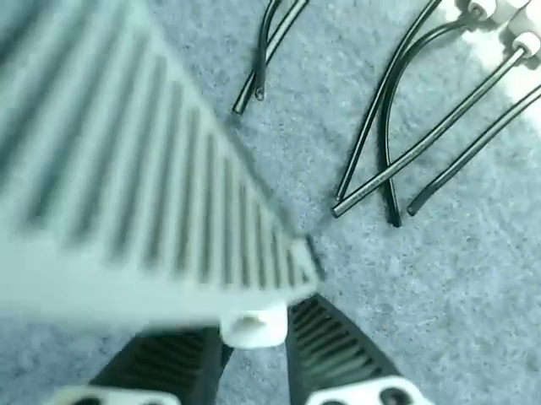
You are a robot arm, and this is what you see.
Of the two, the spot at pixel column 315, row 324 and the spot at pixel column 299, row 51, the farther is the spot at pixel column 299, row 51.
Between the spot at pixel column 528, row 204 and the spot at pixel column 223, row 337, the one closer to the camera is the spot at pixel column 223, row 337.
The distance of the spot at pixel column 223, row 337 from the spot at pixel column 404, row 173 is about 0.125 m.
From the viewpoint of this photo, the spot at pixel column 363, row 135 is 0.183 m away.
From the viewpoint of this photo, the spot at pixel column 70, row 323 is 0.171 m away.
